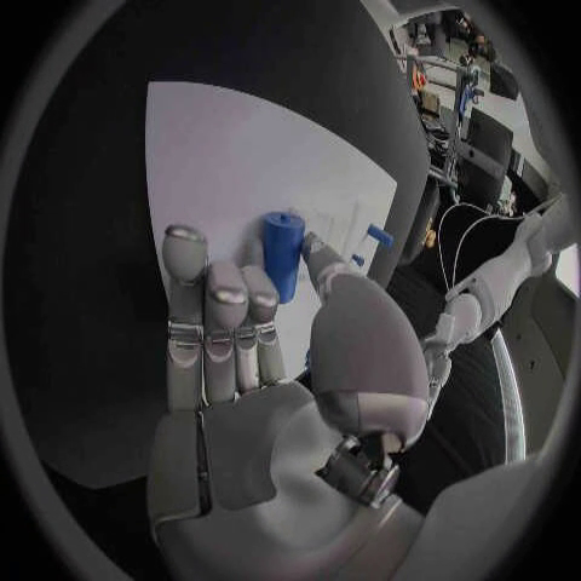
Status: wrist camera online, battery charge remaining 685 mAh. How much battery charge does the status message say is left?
685 mAh
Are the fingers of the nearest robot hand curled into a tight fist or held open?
The fingers are held open rather than curled into a fist.
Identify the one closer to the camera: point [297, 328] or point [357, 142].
point [357, 142]
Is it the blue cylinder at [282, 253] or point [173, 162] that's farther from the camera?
blue cylinder at [282, 253]
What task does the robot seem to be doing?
Grasping an object from a table
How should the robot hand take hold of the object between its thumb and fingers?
Close the thumb and fingers gently around its sides and keep a steady grip so it doesn't roll or slip.
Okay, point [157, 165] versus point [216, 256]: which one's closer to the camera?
point [157, 165]
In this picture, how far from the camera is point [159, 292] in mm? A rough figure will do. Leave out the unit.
101
